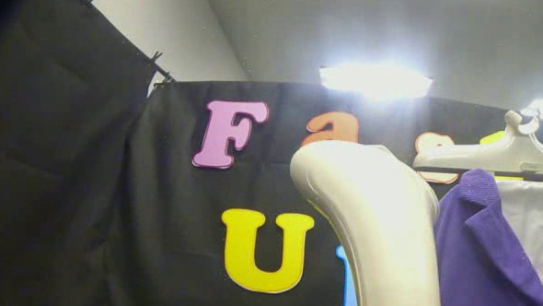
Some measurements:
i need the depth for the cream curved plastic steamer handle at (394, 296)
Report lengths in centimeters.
9.3 cm

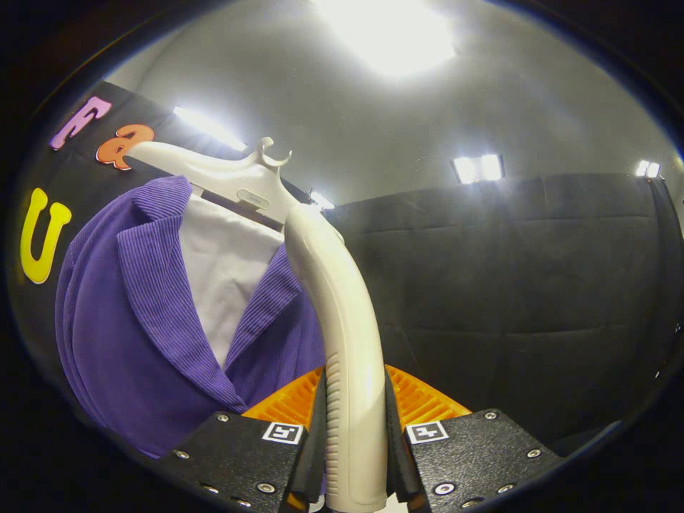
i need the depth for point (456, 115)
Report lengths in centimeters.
153.9 cm

